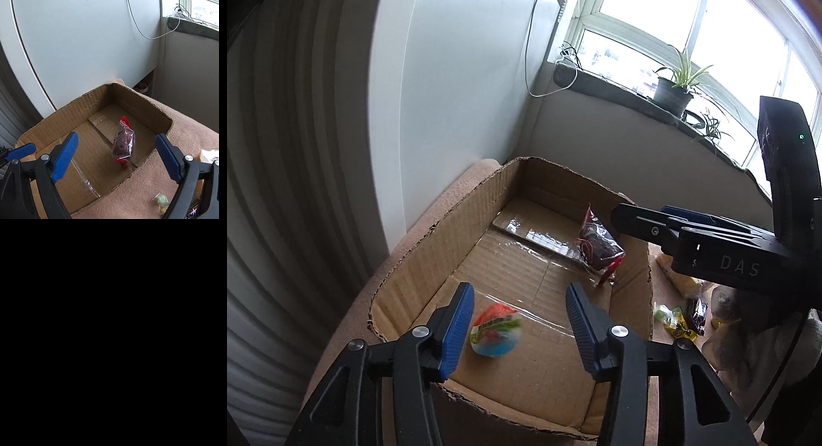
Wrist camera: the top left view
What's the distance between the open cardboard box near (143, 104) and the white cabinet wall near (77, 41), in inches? around 8.3 inches
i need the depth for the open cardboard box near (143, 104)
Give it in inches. around 8.2 inches
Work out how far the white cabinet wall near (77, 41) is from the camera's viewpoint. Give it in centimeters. around 23.7 centimeters
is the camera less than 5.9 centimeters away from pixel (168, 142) nope
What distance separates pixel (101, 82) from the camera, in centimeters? around 36.9 centimeters
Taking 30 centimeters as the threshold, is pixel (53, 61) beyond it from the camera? nope
